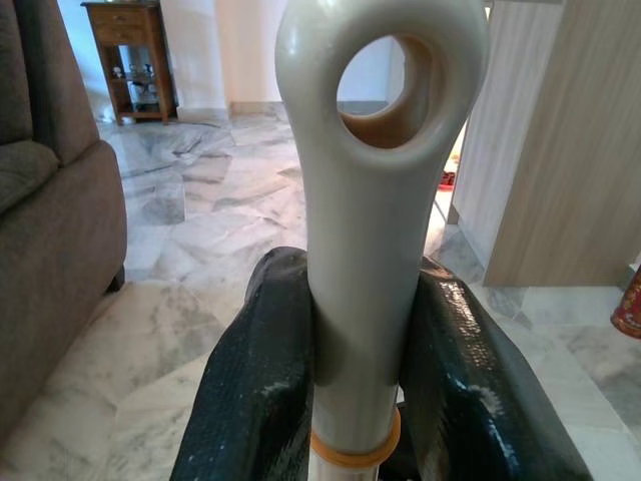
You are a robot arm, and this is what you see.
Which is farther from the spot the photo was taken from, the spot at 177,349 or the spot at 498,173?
the spot at 498,173
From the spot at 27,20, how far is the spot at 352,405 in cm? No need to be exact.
103 centimetres
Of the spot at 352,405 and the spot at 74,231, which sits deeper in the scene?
the spot at 74,231
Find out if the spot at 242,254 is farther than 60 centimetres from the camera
yes
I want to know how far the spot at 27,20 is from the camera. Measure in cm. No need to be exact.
79 centimetres
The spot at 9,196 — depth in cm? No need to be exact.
76 centimetres
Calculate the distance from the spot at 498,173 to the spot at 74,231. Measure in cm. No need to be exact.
107 centimetres
